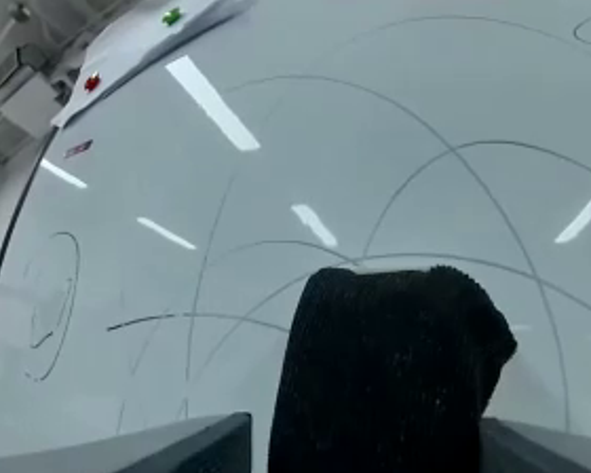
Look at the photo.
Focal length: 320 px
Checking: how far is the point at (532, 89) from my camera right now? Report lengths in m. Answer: It's about 0.134 metres away.
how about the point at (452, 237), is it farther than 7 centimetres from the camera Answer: yes
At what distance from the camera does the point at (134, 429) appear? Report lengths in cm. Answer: Close to 15.7 centimetres.
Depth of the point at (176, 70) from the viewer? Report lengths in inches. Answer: Its depth is about 11.9 inches.
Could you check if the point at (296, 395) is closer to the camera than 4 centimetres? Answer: no
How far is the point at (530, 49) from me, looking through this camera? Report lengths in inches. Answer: It's roughly 5.7 inches from the lens.
